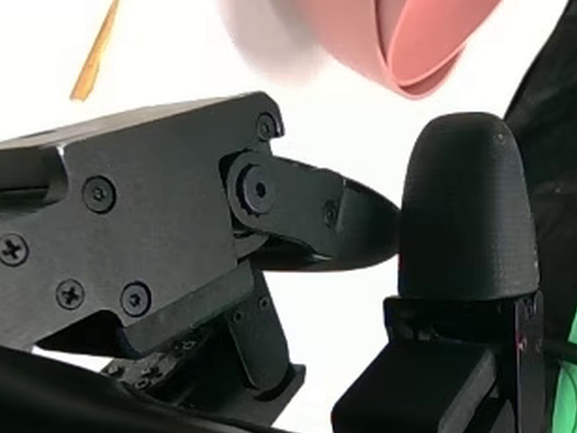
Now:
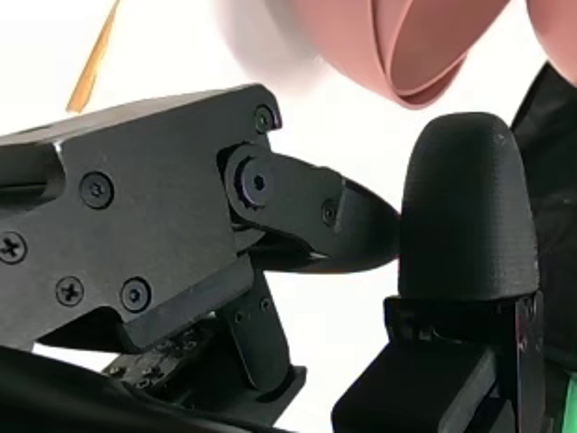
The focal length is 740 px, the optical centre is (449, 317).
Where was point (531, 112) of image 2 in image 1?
[523, 101]
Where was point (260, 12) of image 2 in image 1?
[261, 1]
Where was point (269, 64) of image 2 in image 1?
[271, 52]
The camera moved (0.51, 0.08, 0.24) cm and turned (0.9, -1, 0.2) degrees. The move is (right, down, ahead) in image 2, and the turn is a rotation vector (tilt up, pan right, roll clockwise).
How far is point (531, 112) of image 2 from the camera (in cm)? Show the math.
In image 1: (523, 101)
Lens distortion: small
Corrected for the turn = (523, 101) rotated by (-0.9, 1, -0.2) degrees = (535, 113)
Shift in x = 535 − 531 = 4 px, too small to triangulate
Depth ≈ 97.2 cm
